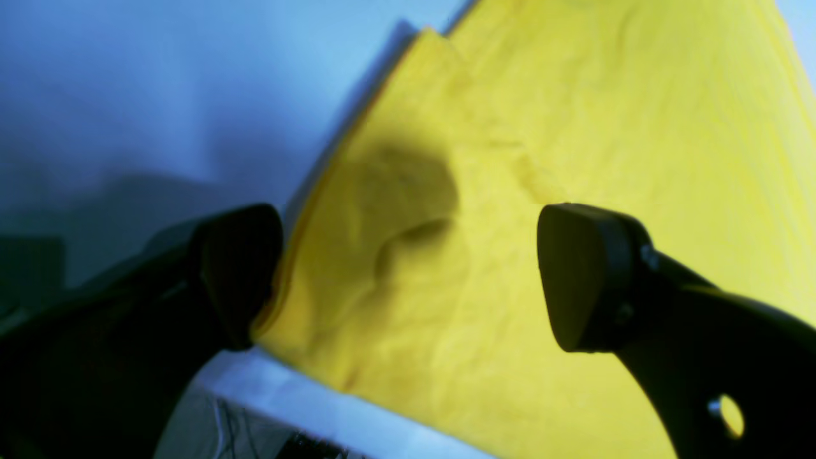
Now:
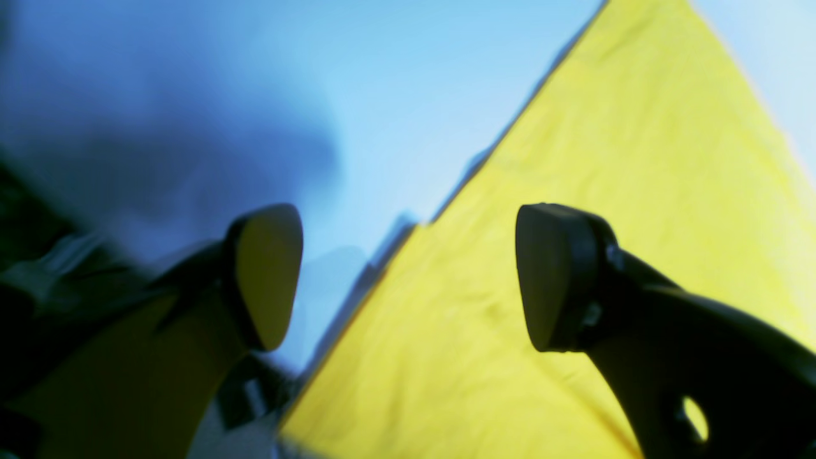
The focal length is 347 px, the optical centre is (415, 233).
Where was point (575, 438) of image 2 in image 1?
[561, 403]
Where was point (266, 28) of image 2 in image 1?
out of view
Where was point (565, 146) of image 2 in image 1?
out of view
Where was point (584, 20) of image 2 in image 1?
out of view
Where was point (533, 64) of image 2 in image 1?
out of view
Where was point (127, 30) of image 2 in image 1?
out of view
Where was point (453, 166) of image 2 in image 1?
out of view
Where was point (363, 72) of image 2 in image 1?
out of view
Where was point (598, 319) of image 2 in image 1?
on the gripper
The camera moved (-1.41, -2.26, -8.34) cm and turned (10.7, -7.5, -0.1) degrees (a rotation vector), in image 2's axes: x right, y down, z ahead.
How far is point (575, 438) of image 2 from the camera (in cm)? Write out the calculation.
Same point in image 1: (561, 403)
Lens distortion: small
Without the rotation = (561, 403) rotated by (-10.7, 7.5, 0.1) degrees = (641, 510)
Parallax in y = 510 - 438 = 72 px
Pixels from centre = 510 - 233 = 277 px
Depth = (focal length * move down - pixels from centre * move ahead) / parallax = (347 * (-2.26) - 277 * (-8.34)) / 72 = (-784.22 - (-2310.18)) / 72 = 1525.96 / 72 = 21.2 cm
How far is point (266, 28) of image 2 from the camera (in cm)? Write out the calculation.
Same point in image 1: out of view, so can't triangulate
Depth: about 19.5 cm
